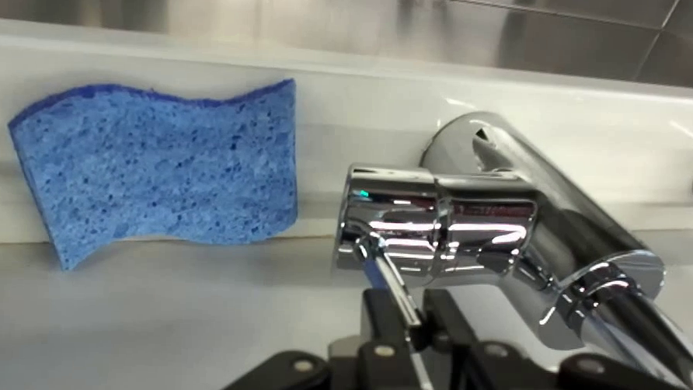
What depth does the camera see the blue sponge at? 9.1 in
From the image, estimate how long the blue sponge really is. 4.1 in
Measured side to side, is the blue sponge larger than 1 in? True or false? true
